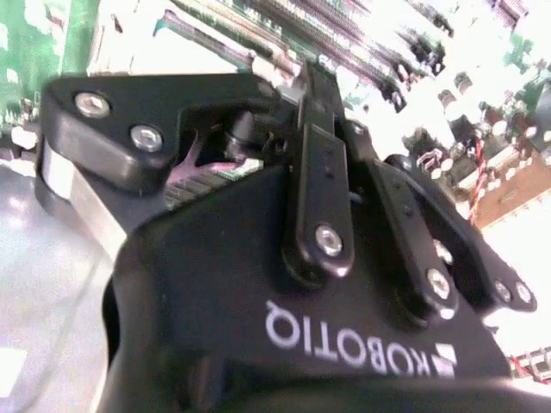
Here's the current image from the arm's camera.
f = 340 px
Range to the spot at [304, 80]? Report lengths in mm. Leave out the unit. 132
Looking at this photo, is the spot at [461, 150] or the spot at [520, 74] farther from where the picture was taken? spot at [461, 150]
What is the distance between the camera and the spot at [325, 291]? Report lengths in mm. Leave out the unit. 63
